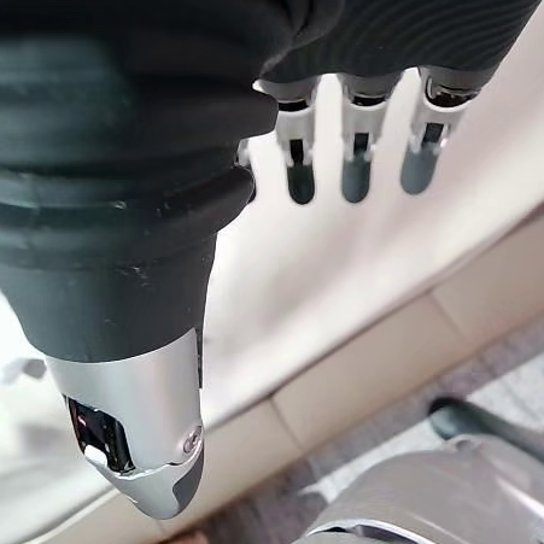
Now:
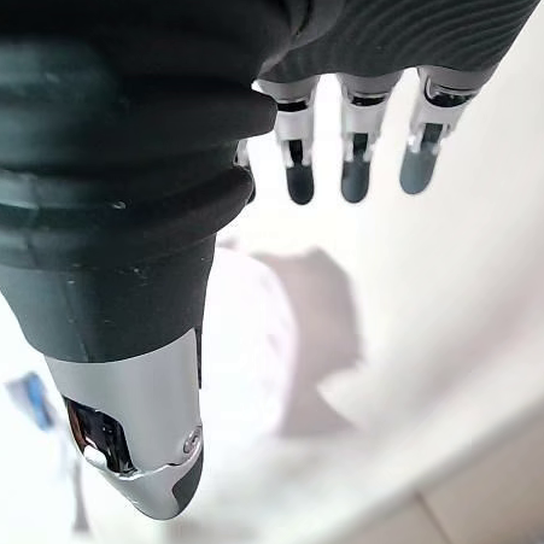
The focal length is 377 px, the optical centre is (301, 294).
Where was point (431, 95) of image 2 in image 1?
on the gripper
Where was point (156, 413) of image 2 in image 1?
on the gripper
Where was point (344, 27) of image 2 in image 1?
on the gripper
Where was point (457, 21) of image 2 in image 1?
on the gripper
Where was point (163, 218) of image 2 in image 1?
on the gripper
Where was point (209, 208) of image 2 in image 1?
on the gripper
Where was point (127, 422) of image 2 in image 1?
on the gripper
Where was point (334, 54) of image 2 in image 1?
on the gripper
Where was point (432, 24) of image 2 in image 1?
on the gripper
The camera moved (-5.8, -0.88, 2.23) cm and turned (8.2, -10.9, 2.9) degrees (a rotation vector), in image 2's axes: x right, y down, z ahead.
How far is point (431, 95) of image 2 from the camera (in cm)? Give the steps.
In image 1: it moves with the camera, so can't triangulate
Depth by eye: about 13.4 cm
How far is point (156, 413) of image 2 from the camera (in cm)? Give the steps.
In image 1: it moves with the camera, so can't triangulate
Depth by eye: about 7.0 cm
